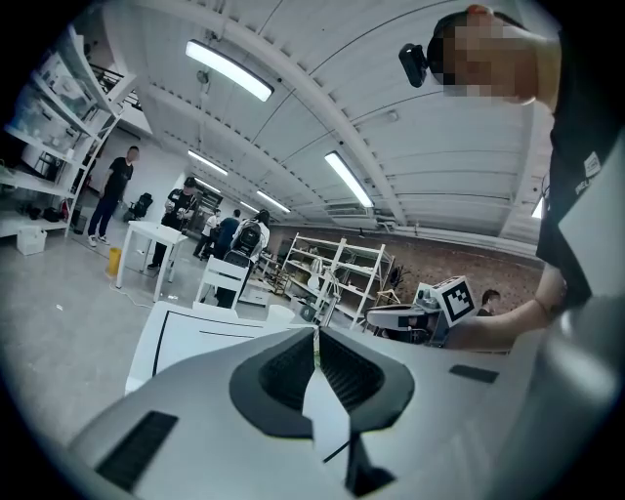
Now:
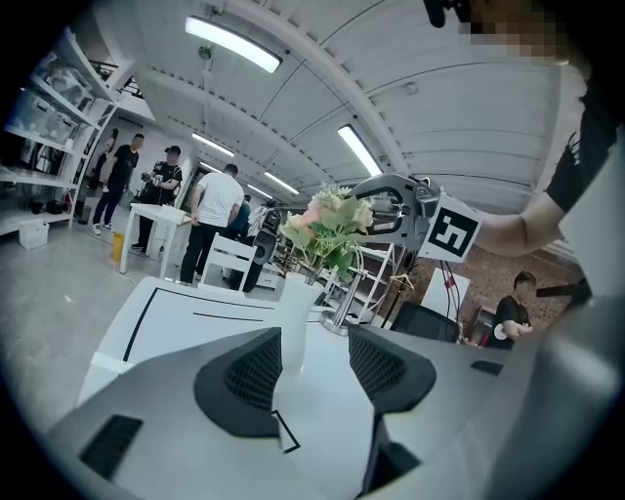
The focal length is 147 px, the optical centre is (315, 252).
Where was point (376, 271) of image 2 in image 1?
[364, 287]
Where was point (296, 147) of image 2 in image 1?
[287, 169]
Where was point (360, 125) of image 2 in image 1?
[345, 151]
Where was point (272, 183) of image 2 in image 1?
[264, 200]
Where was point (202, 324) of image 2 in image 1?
[208, 340]
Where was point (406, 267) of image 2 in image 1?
[392, 282]
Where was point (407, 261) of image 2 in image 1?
[393, 276]
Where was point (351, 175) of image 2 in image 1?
[338, 195]
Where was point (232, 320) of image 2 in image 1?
[230, 337]
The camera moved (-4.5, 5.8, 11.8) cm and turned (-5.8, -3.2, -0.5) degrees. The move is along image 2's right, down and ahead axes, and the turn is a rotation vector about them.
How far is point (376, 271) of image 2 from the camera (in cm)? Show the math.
In image 1: (364, 287)
Lens distortion: small
With the camera's turn undone = (364, 287) rotated by (5.8, 3.2, 0.5) degrees = (372, 273)
Shift in x = 372 − 376 = -4 px, too small to triangulate
Estimated depth ≈ 306.0 cm
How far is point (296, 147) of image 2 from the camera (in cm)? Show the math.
In image 1: (287, 169)
Lens distortion: too large to triangulate
Estimated depth ≈ 282.0 cm
